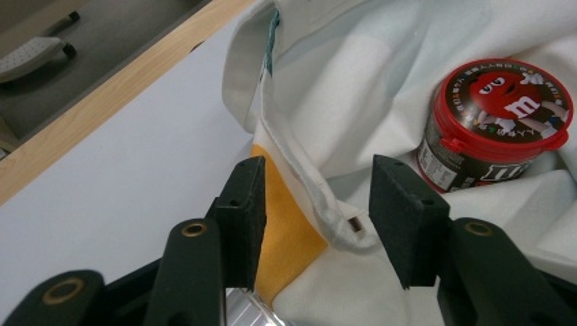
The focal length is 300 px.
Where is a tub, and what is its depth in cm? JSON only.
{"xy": [493, 128], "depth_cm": 15.2}
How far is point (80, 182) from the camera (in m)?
0.281
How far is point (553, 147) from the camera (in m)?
0.148
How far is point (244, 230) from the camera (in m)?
0.074
